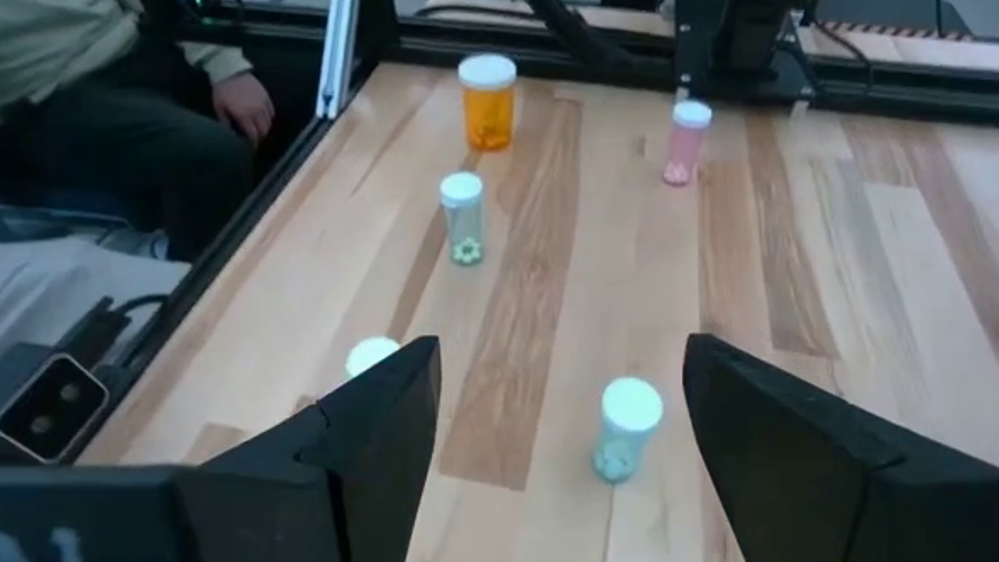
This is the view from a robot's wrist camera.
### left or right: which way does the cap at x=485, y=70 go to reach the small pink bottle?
right

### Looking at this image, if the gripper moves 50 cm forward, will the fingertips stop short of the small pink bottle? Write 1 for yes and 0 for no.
0

